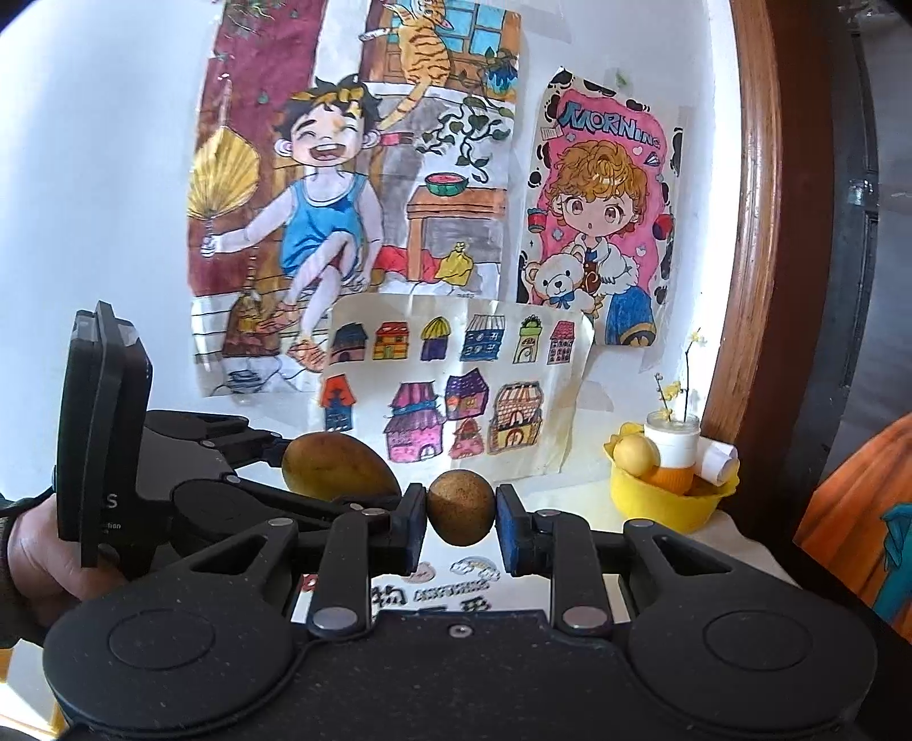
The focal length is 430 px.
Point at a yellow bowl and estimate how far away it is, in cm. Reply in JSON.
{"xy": [634, 497], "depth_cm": 53.6}
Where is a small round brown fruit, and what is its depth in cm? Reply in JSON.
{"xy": [460, 497], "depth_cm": 13.0}
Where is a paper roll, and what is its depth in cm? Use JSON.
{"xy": [717, 459], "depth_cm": 53.1}
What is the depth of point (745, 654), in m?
0.041
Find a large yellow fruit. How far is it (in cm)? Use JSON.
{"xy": [324, 467], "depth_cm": 23.0}
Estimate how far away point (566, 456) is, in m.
0.651
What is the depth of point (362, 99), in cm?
38.5
